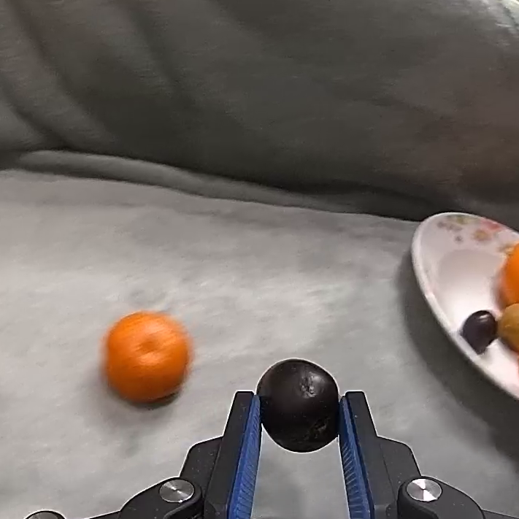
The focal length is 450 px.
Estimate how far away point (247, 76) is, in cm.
23.8
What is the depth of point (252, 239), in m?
0.272
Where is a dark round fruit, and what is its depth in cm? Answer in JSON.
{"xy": [298, 404], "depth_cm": 11.5}
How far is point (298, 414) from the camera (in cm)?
11.5
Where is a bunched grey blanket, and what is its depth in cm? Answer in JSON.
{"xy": [200, 46], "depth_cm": 21.9}
